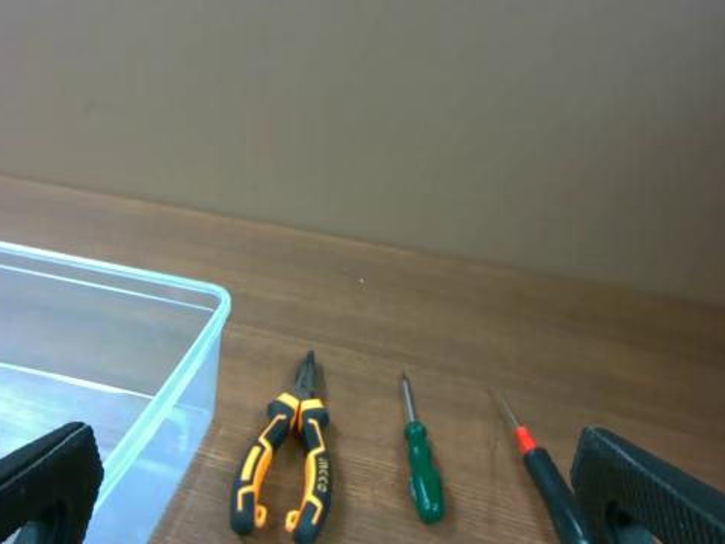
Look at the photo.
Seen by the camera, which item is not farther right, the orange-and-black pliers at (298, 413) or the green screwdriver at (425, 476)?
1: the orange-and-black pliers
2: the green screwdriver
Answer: 1
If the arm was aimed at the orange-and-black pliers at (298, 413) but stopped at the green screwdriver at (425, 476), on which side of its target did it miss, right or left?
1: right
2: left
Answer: 1
